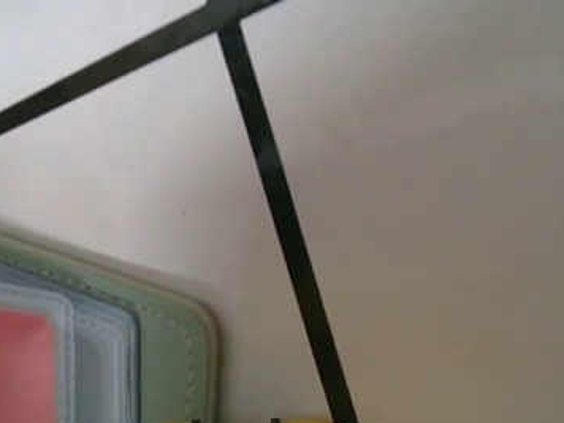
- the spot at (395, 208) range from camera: 3.0 in
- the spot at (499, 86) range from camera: 2.7 in
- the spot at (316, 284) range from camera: 3.3 in
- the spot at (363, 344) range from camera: 3.3 in
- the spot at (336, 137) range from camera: 3.1 in
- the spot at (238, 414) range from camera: 3.8 in
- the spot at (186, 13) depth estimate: 3.3 in
